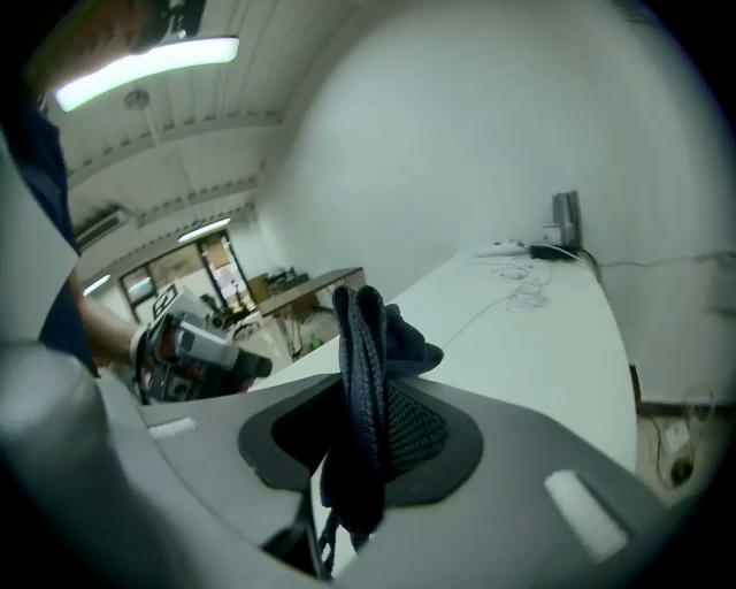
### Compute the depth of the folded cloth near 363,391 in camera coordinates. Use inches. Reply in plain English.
In camera coordinates, the folded cloth near 363,391 has a depth of 3.4 in.

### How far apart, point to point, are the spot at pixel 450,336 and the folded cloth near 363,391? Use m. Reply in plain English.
In the real scene, the spot at pixel 450,336 and the folded cloth near 363,391 are separated by 0.305 m, point to point.

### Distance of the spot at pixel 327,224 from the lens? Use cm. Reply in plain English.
The camera sees the spot at pixel 327,224 at a depth of 168.5 cm.

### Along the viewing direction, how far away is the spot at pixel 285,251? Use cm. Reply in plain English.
From the lens, the spot at pixel 285,251 is about 267.5 cm away.

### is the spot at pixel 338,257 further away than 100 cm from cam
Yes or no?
Yes

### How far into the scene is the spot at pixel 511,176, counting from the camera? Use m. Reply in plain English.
The range from the camera to the spot at pixel 511,176 is 0.578 m.

